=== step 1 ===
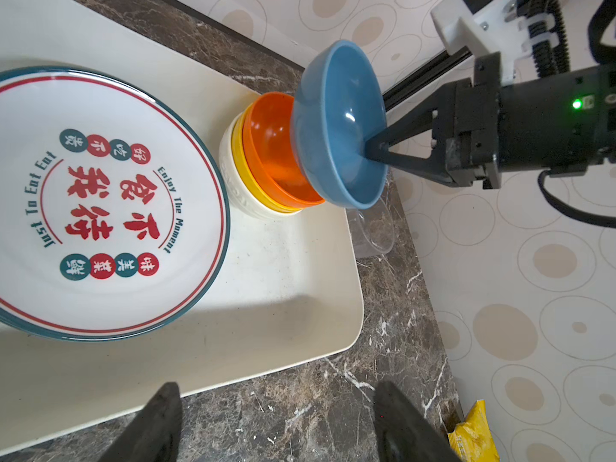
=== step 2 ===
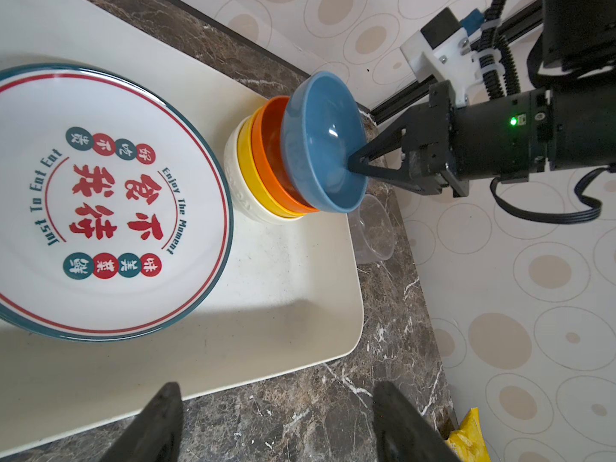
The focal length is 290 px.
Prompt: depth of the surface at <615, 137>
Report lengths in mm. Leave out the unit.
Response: 201

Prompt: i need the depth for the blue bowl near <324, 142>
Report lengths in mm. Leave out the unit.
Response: 305

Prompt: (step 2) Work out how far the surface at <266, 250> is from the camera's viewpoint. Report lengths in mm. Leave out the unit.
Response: 347

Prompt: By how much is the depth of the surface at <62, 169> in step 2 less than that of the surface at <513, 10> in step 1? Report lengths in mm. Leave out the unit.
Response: 30

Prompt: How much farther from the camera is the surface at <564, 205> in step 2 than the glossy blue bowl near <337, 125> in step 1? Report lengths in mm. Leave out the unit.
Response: 301

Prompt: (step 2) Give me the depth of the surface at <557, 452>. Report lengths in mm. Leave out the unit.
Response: 573

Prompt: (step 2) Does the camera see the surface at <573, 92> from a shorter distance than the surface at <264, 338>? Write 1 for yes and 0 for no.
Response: 1

